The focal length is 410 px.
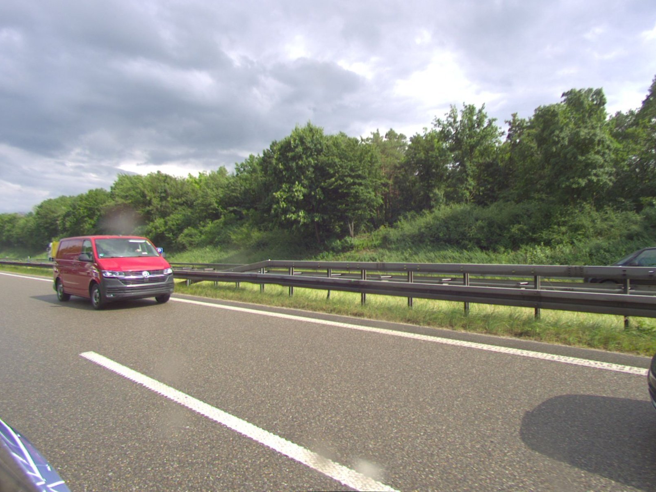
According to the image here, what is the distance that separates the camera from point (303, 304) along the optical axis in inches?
405

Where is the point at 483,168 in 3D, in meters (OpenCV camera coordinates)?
(18.26, -8.84, 47.13)

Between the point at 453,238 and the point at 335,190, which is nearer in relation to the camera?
the point at 453,238

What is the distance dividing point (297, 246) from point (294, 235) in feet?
18.1

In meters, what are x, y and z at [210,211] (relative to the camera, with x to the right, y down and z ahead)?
(-20.13, -5.78, 71.56)

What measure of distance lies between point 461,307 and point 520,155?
36368 millimetres

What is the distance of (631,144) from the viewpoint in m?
37.6

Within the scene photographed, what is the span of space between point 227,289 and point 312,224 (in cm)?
3686

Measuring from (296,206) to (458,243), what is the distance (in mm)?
18833

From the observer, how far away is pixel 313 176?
4433cm

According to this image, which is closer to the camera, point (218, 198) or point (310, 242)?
point (310, 242)

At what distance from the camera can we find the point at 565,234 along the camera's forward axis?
29.9m

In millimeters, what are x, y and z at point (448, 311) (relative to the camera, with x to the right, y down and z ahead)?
(2449, 1292, 8183)

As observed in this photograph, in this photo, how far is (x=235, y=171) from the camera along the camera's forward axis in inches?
2932

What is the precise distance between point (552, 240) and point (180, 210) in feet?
211

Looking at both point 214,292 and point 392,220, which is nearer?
point 214,292

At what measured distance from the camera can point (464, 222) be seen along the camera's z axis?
35.9 metres

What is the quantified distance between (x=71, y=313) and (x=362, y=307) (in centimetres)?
724

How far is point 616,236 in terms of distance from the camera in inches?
1085

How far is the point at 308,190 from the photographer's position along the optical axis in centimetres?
4491

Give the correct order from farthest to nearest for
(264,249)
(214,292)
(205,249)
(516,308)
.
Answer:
1. (205,249)
2. (264,249)
3. (214,292)
4. (516,308)

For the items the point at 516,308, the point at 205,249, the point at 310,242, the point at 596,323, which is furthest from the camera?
the point at 205,249

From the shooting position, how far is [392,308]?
9.16 metres
